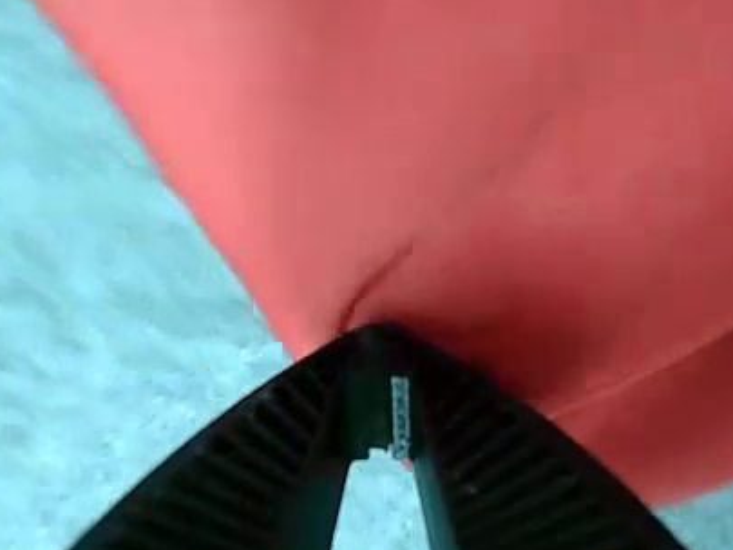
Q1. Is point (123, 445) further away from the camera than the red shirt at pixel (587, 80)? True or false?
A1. true

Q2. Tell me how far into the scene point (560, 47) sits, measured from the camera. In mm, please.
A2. 117

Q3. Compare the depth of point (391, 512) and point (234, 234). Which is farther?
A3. point (391, 512)

